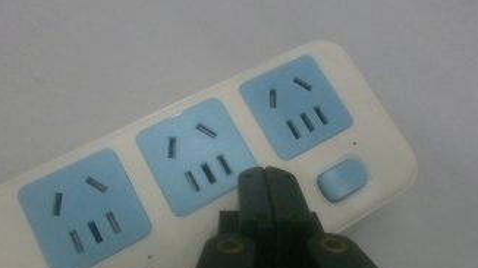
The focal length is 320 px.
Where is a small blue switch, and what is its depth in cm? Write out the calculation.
Location: (342, 177)
Endpoints: (321, 193), (364, 166)
Size in the image = √((364 − 321)² + (193 − 166)²) = 51 px
Physical size ≈ 1.9 cm
Distance from the camera = focal length × physical size / size in the image = 320 × 1.9 / 51 = 11.9 cm
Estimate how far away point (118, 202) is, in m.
0.11
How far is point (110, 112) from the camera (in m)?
0.14
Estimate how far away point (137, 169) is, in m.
0.11
